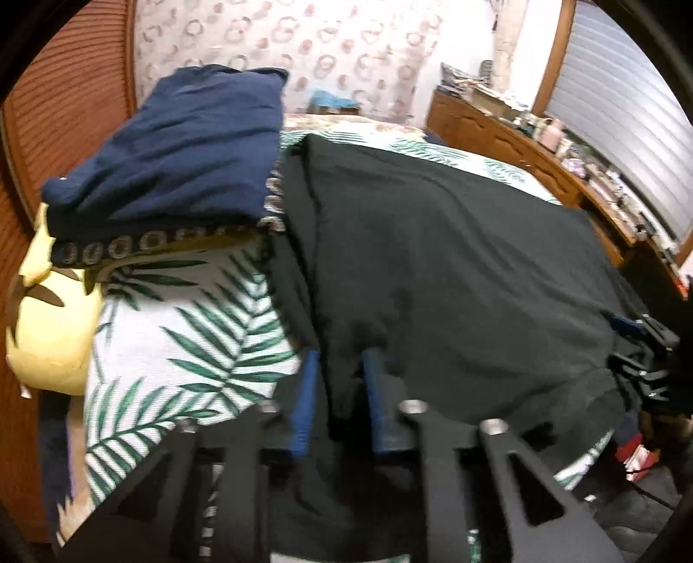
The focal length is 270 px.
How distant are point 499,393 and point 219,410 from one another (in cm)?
14.2

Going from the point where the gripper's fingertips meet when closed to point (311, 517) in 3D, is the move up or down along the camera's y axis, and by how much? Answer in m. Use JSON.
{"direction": "down", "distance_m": 0.055}

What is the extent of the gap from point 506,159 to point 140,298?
1.816m

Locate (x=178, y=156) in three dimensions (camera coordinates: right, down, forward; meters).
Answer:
(-0.090, -0.075, 0.115)

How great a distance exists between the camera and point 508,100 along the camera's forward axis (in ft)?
4.009

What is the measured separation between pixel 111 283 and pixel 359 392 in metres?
0.167

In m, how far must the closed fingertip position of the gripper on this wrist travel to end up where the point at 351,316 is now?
0.023

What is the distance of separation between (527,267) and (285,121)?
1.213 meters

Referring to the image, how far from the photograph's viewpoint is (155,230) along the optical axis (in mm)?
113

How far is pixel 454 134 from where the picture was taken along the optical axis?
163.9 centimetres

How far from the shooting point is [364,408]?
0.106m

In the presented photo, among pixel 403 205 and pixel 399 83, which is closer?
pixel 403 205

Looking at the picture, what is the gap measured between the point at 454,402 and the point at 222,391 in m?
0.112

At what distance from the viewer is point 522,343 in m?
0.142

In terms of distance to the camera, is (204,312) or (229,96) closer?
(204,312)

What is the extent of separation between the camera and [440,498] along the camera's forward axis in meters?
0.043

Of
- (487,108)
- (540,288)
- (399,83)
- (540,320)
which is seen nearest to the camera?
(540,320)

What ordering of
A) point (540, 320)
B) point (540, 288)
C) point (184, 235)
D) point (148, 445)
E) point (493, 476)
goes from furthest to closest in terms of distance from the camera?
point (540, 288) → point (540, 320) → point (184, 235) → point (148, 445) → point (493, 476)

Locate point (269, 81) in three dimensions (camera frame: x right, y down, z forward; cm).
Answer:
(-7.5, -21.8, 20.8)

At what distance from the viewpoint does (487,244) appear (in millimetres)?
203

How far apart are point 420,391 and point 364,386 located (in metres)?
0.029

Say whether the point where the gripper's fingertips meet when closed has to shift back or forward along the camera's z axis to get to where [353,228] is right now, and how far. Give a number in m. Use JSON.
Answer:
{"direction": "forward", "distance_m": 0.044}

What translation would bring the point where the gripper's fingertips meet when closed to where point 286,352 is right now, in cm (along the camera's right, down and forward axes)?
(-2.6, -0.5, -0.4)

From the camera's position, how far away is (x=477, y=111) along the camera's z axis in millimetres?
1362

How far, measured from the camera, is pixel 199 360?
115 mm

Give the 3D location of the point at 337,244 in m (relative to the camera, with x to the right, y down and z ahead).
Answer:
(-0.002, -0.029, 0.163)

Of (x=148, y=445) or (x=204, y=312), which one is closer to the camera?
(x=148, y=445)
